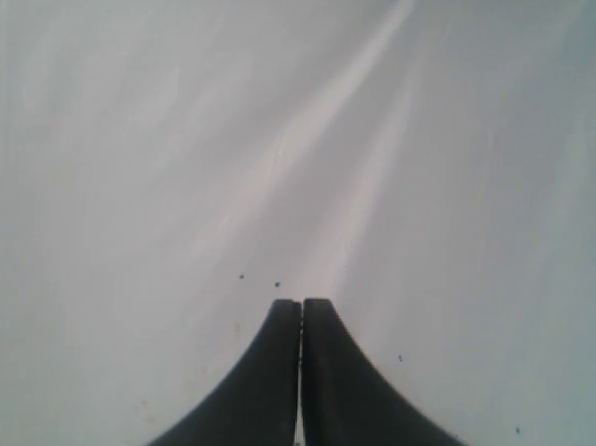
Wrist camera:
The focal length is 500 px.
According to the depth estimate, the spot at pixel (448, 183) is 82.8 centimeters from the camera.
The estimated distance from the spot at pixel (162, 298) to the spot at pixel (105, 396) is 16.6 centimeters.
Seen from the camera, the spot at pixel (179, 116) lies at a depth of 82.8 centimeters.
